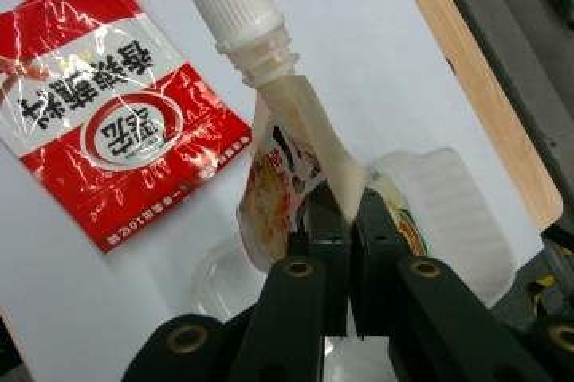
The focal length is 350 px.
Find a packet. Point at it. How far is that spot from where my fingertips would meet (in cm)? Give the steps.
Where the fingertips would meet: pixel (339, 210), depth: about 11.2 cm
Packet: pixel (98, 105), depth: about 28.7 cm
Ahead = object depth - fingertip depth = 28.7 - 11.2 = 17.5 cm
Right of the fingertips: about -18.7 cm
Down from the fingertips: about -7.7 cm
Distance = sqrt(ahead^2 + right^2 + down^2) = sqrt(17.5^2 + (-18.7)^2 + (-7.7)^2) = 26.7 cm
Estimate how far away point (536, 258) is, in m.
1.205
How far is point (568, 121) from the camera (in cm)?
137.7
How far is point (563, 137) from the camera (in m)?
1.352
